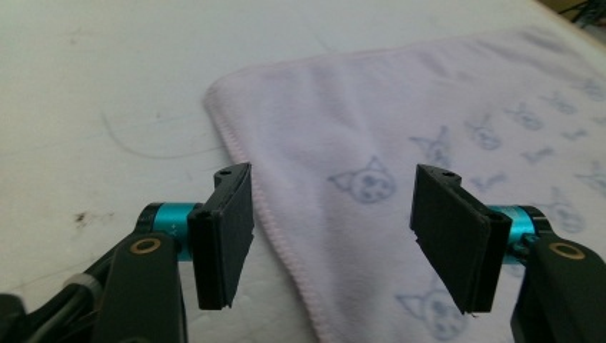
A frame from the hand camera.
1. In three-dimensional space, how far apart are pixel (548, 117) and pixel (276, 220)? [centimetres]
23.0 centimetres.
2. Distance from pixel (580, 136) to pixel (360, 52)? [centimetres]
17.5 centimetres.
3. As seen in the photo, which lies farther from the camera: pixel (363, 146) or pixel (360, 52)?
Pixel (360, 52).
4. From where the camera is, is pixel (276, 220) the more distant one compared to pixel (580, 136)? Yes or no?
No.
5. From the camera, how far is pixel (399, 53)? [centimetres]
23.9 centimetres.
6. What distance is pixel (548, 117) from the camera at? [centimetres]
23.4 centimetres.
